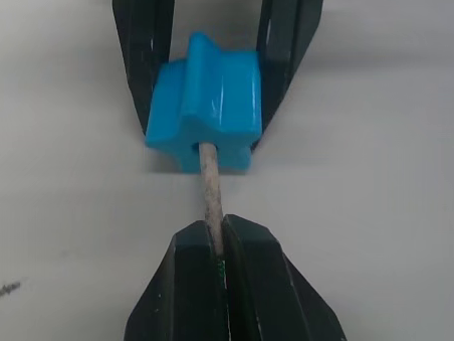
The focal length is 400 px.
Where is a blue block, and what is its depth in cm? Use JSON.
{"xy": [207, 115], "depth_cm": 10.3}
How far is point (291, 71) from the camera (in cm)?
11.3
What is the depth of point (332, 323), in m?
0.065
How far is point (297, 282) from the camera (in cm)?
7.2
